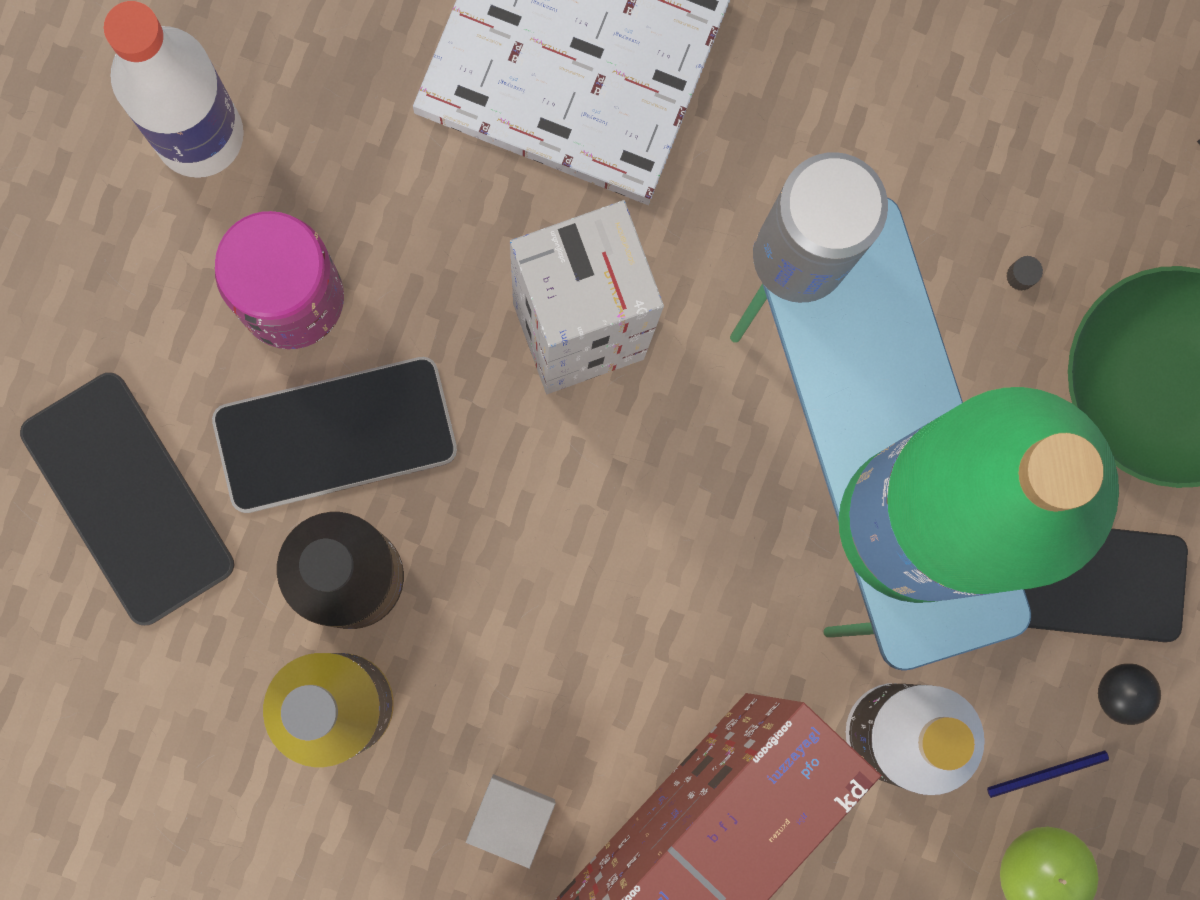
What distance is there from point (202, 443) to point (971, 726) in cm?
52.6

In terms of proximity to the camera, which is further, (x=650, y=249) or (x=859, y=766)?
(x=650, y=249)

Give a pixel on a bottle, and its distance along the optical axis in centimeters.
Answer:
(339, 571), 117.0 centimeters

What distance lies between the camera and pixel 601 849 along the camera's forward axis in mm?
1325

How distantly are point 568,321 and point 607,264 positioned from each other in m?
0.039

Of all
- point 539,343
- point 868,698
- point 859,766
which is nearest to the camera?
point 859,766

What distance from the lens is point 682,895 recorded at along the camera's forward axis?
1.042 metres

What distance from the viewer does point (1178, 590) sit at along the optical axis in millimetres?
1349

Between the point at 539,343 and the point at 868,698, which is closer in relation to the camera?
the point at 539,343

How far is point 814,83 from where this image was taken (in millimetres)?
1384

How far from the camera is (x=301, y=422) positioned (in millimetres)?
1341

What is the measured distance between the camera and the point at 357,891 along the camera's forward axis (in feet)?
4.329

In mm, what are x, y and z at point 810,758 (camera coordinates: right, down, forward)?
(108, 158, 1051)

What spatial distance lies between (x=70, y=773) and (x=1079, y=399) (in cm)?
69.9

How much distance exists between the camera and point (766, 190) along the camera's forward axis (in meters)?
1.375

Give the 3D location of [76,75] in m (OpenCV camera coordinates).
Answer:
(-0.349, -0.250, 1.367)

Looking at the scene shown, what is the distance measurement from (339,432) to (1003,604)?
18.08 inches

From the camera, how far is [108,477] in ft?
4.373
